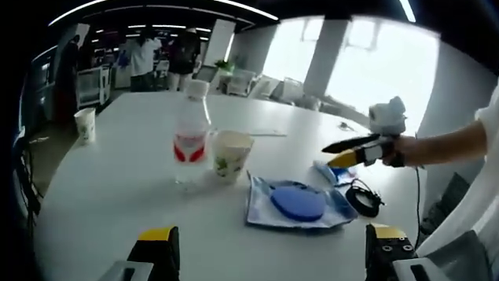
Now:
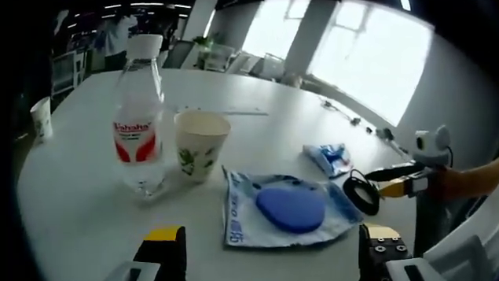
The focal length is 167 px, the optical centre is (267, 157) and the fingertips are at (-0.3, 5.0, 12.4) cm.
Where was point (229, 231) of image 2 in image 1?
[249, 214]
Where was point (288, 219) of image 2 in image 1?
[294, 211]
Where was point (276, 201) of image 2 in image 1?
[285, 198]
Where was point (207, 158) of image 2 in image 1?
[236, 165]
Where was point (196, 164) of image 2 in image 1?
[228, 168]
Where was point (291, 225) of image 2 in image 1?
[296, 215]
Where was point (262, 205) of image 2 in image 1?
[275, 200]
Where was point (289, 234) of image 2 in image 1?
[294, 220]
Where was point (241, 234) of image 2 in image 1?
[258, 216]
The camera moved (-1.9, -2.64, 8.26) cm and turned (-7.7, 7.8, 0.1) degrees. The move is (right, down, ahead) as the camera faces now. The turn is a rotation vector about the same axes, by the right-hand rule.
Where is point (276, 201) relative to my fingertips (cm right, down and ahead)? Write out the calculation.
In image 1: (285, 198)
Lens distortion: small
With the camera's turn undone = (285, 198) rotated by (7.7, -7.8, -0.1) degrees = (262, 175)
Disparity in y = 175 − 201 = -26 px
Pixels from centre = 175 − 157 = 18 px
Depth = (focal length × move down − pixels from centre × move ahead) ÷ disparity = (167 × (-2.64) − 18 × 8.26) ÷ (-26) = (-440.88 − 148.68) ÷ (-26) = -589.56 ÷ (-26) = 22.7 cm
Right of the camera ≈ 1.3 cm
Down from the camera ≈ 6.2 cm
Offset = (right, down, depth) − fingertips = (1.3, 6.2, 22.7) − (-0.3, 5.0, 12.4) = (1.6, 1.2, 10.3) cm
If I closed now, would that point be between the fingertips? no
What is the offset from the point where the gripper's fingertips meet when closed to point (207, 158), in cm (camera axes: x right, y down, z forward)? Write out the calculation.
In image 1: (236, 165)
Lens distortion: small
With the camera's turn undone = (236, 165) rotated by (7.7, -7.8, -0.1) degrees = (212, 142)
Disparity in y = 142 − 158 = -16 px
Pixels from centre = 142 − 157 = -15 px
Depth = (focal length × move down − pixels from centre × move ahead) ÷ disparity = (167 × (-2.64) − (-15) × 8.26) ÷ (-16) = (-440.88 − (-123.9)) ÷ (-16) = -316.98 ÷ (-16) = 19.8 cm
Right of the camera ≈ -7.4 cm
Down from the camera ≈ 0.2 cm
Offset = (right, down, depth) − fingertips = (-7.4, 0.2, 19.8) − (-0.3, 5.0, 12.4) = (-7.1, -4.8, 7.4) cm
If I closed now, would that point be between the fingertips? no
